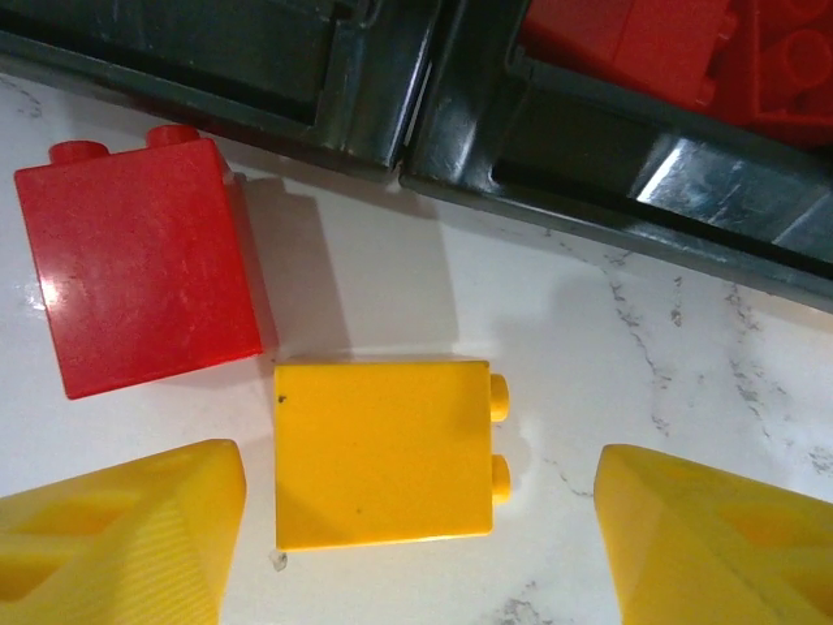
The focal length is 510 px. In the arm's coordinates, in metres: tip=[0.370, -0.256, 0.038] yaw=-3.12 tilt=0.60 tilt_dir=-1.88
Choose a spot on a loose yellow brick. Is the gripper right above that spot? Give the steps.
Loose yellow brick: at (384, 449)
Where the gripper would land: (419, 469)
Offset right in the picture ≈ -0.008 m
Offset up in the picture ≈ 0.005 m
Picture right, in the arm's axes = (cos(yaw), sin(yaw)) = (cos(-3.12), sin(-3.12)) = (-1.000, -0.022)
Picture up, in the arm's axes = (-sin(yaw), cos(yaw)) = (0.022, -1.000)
Move = offset right * picture right + offset up * picture up = -0.008 * (-1.000, -0.022) + 0.005 * (0.022, -1.000) = (0.008, -0.005) m
New position = tip + move = (0.370, -0.256) + (0.008, -0.005) = (0.378, -0.261) m
Distance to move = sqrt(0.008^2 + (-0.005)^2) = 0.009 m
Lined up (within 0.02 m)? 0.009 < 0.02, so yes
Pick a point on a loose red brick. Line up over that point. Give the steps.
Loose red brick: at (137, 268)
Where the gripper would land: (419, 469)
Offset right in the picture ≈ -0.049 m
Offset up in the picture ≈ 0.036 m
Picture right, in the arm's axes = (cos(yaw), sin(yaw)) = (cos(-3.12), sin(-3.12)) = (-1.000, -0.022)
Picture up, in the arm's axes = (-sin(yaw), cos(yaw)) = (0.022, -1.000)
Move = offset right * picture right + offset up * picture up = -0.049 * (-1.000, -0.022) + 0.036 * (0.022, -1.000) = (0.050, -0.035) m
New position = tip + move = (0.370, -0.256) + (0.050, -0.035) = (0.420, -0.291) m
Distance to move = sqrt(0.050^2 + (-0.035)^2) = 0.061 m
Already lined up (within 0.02 m)? 0.061 >= 0.02, so no
